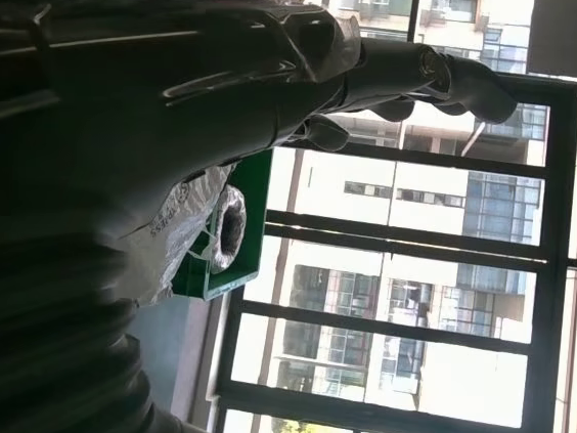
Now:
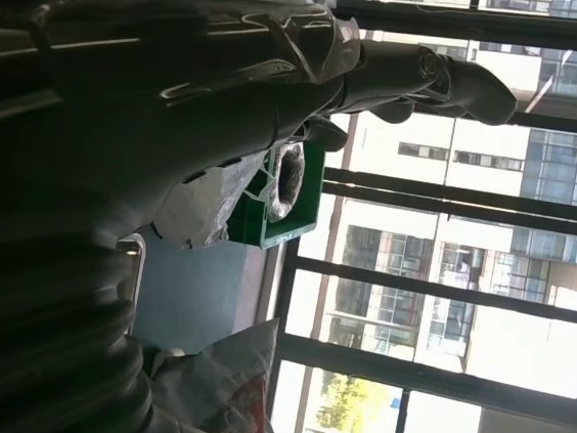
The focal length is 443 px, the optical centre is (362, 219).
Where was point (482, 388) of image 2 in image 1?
[431, 424]
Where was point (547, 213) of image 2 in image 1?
[486, 249]
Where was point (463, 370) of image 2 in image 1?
[416, 407]
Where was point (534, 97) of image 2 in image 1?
[471, 138]
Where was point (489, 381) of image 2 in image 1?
[438, 416]
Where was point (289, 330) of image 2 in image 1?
[235, 377]
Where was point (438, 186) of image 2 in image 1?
[381, 227]
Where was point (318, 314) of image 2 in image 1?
[266, 359]
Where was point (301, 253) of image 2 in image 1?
[247, 296]
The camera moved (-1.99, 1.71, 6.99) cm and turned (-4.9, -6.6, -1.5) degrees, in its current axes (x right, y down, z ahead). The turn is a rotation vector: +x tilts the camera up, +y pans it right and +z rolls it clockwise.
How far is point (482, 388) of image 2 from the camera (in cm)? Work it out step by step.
Match in image 1: (431, 424)
Lens distortion: small
Without the rotation = (431, 424) rotated by (4.9, 6.6, 1.5) degrees = (476, 386)
Parallax in x = 476 - 482 = -6 px, too small to triangulate
Estimated depth ≈ 251.6 cm
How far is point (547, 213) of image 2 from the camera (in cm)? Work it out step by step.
Match in image 1: (486, 249)
Lens distortion: small
Without the rotation = (486, 249) rotated by (4.9, 6.6, 1.5) degrees = (542, 216)
Parallax in x = 542 - 547 = -5 px, too small to triangulate
Estimated depth ≈ 258.4 cm
